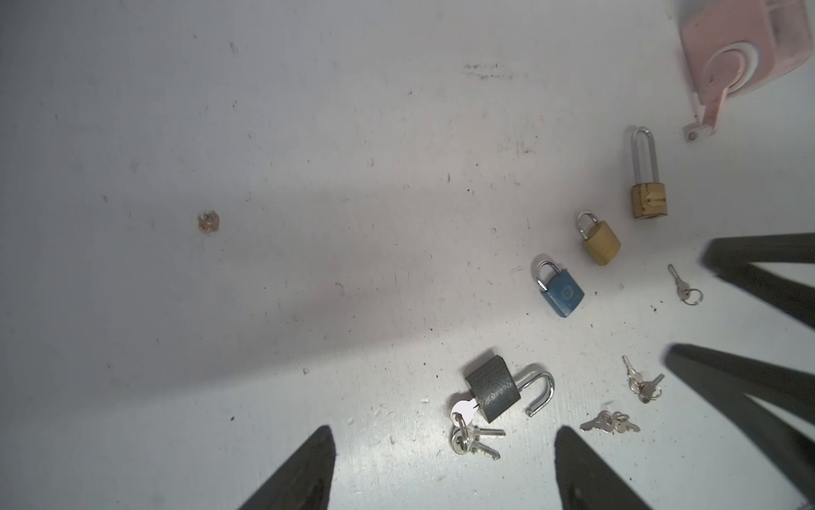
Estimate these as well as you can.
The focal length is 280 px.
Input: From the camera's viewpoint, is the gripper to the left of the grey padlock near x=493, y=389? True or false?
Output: True.
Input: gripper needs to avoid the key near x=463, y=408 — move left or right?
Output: Left.
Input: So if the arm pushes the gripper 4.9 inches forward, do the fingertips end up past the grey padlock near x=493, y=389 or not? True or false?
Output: True.
